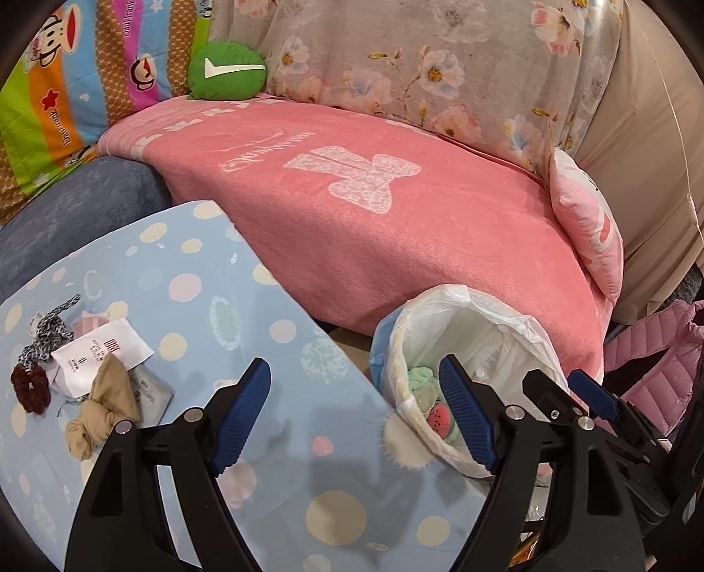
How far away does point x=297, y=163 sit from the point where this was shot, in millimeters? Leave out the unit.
461
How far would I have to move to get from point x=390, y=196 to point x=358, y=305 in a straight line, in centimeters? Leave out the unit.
19.3
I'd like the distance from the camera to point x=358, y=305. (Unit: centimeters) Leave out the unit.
45.4
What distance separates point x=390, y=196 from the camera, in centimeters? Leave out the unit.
44.3
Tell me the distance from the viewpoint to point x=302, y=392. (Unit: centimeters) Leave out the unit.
24.0
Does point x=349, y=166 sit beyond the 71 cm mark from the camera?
no
